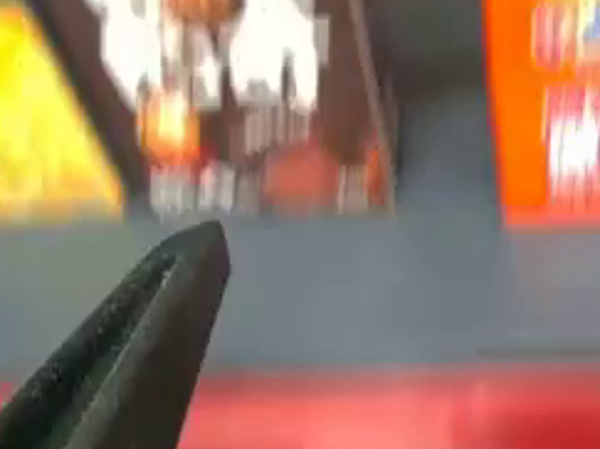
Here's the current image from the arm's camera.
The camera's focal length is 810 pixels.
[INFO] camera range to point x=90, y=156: 29.0 centimetres
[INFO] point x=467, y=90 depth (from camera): 30.6 centimetres
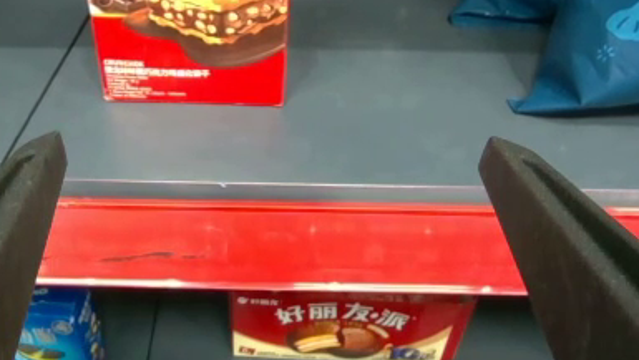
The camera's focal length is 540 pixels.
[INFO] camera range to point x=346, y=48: 37.2 centimetres
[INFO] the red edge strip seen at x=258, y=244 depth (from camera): 26.4 centimetres
